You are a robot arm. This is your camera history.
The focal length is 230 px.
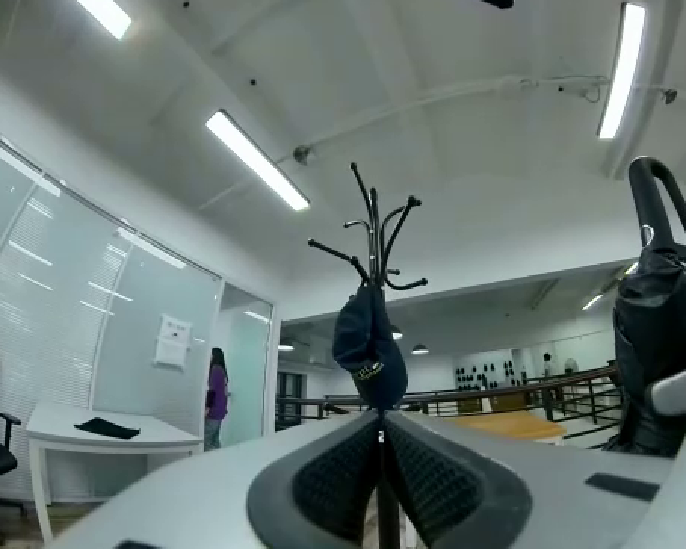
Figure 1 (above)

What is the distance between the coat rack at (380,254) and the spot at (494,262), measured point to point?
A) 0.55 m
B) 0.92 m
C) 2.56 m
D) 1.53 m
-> C) 2.56 m
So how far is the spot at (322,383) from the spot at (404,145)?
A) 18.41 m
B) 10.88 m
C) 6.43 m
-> C) 6.43 m
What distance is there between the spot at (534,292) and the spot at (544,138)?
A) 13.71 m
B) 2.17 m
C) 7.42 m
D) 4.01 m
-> D) 4.01 m
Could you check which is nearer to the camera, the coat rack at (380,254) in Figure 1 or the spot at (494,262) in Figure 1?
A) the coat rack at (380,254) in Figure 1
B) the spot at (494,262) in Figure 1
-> A) the coat rack at (380,254) in Figure 1
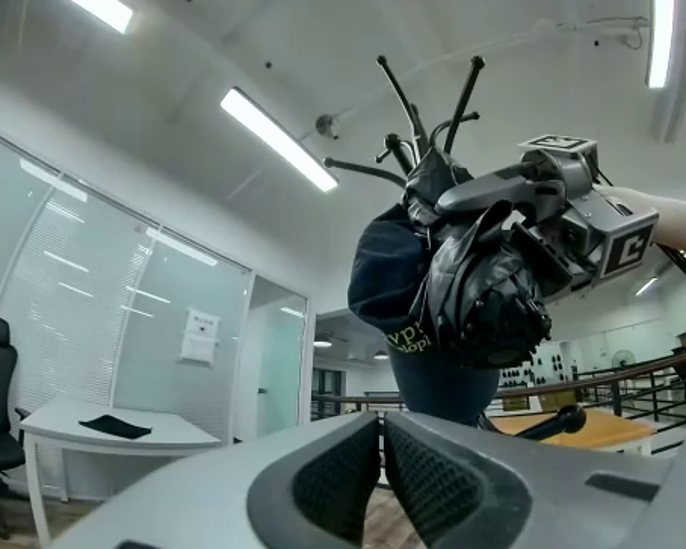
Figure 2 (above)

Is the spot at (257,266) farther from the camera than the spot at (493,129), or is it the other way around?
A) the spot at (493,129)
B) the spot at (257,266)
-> B) the spot at (257,266)
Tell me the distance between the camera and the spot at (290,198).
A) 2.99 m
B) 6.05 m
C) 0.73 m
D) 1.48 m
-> A) 2.99 m
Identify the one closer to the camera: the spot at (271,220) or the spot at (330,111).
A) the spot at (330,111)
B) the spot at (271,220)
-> A) the spot at (330,111)
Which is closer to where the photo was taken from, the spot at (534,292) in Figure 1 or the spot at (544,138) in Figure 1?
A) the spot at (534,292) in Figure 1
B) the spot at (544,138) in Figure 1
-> B) the spot at (544,138) in Figure 1
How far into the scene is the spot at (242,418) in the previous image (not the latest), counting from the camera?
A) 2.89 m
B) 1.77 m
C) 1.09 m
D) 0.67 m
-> A) 2.89 m
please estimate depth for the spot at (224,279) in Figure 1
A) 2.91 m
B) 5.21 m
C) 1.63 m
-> A) 2.91 m
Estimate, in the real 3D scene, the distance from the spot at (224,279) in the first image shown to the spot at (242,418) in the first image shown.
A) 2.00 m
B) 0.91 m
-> A) 2.00 m
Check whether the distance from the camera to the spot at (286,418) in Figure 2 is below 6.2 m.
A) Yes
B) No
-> A) Yes
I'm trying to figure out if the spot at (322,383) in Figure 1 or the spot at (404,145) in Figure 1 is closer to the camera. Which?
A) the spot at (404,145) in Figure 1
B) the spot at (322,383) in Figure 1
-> A) the spot at (404,145) in Figure 1
